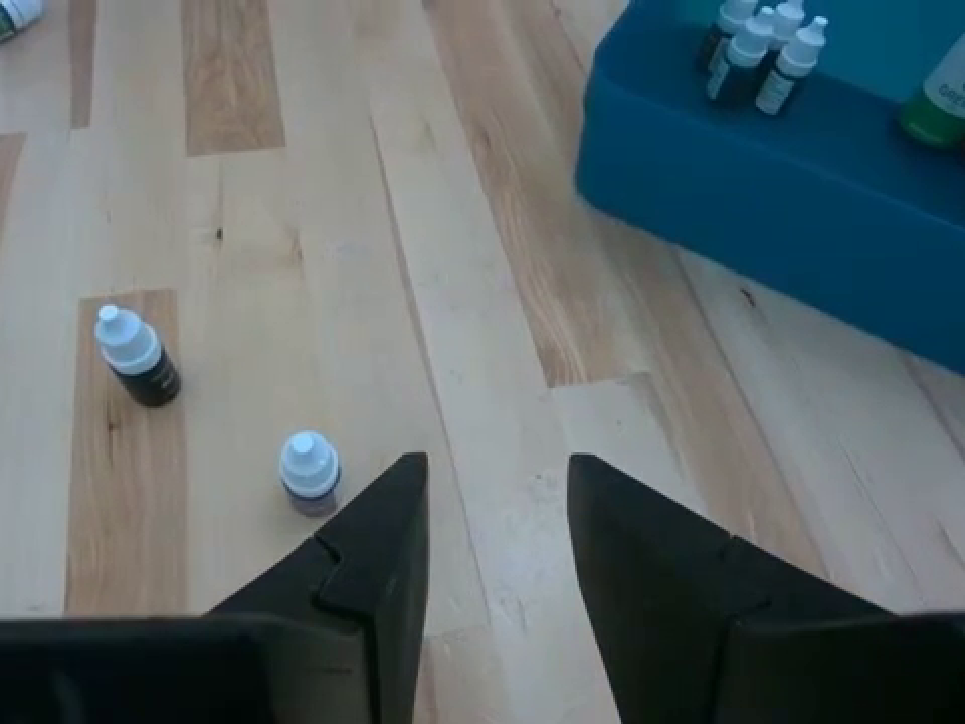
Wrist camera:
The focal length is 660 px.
To slide the small bottle at (133,350) toward the white cap at (310,461), which way do I push it, left or right, from the camera's view?
A) right B) left
A
Cropping away the lower part of the picture bit by bit, which of the small bottle at (133,350) or the white cap at (310,461) is the last to remain?
A) the small bottle B) the white cap
A
If the picture were mirrored top-to-bottom, would the white cap at (310,461) then sit nearer the bottom edge than the small bottle at (133,350)?
A) no B) yes
A
Is it wrong to say the white cap at (310,461) isn't to the right of the small bottle at (133,350)?
A) no B) yes
B
